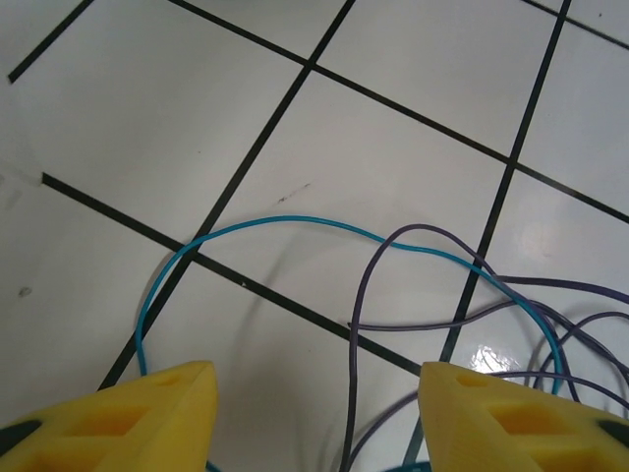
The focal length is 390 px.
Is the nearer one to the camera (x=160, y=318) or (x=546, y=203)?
(x=160, y=318)

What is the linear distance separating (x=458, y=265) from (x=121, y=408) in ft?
0.411

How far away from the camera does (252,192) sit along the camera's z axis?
152 mm

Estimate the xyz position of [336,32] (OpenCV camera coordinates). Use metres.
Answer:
(0.011, -0.097, 0.182)

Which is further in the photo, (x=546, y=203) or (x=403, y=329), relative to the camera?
(x=546, y=203)

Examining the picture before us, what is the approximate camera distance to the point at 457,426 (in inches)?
2.77

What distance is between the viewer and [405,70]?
180mm

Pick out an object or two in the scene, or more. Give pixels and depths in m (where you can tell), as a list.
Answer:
- cables (285, 218)
- tiled table (413, 138): 0.169 m

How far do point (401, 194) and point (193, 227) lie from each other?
8.4cm

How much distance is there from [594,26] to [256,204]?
0.205 m

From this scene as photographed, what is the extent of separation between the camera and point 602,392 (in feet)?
0.463

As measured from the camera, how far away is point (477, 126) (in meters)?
0.175

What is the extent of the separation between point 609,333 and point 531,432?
4.34 inches

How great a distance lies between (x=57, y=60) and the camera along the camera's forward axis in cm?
16.0

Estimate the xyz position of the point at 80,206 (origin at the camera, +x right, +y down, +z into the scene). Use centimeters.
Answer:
(-8.6, -1.2, 14.2)

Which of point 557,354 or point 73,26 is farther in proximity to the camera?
point 73,26

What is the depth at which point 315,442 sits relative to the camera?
0.128 m

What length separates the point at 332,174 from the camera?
6.24 inches
